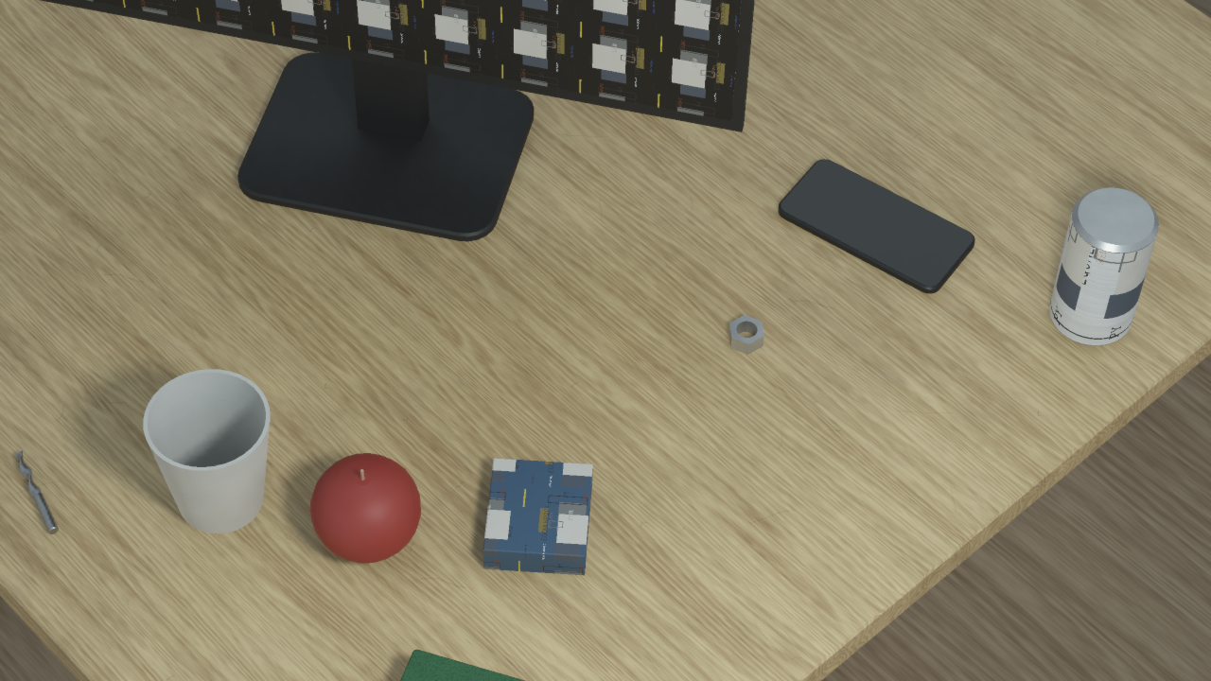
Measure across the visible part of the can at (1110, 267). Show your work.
True span ≈ 6.4 cm
Endpoints: (1062, 256), (1144, 276)
Span in the image = √((1144 - 1062)² + (276 - 256)²) = 84 px
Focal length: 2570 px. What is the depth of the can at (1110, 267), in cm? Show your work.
Depth = focal length · true span / span in the image = 2570 · 6.4 / 84 = 195.8 cm
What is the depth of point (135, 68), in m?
2.204
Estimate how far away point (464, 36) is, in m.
2.018
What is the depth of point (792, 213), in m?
2.104
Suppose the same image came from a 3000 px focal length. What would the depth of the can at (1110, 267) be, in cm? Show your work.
Depth = focal length · true span / span in the image = 3000 · 6.4 / 84 = 228.6 cm
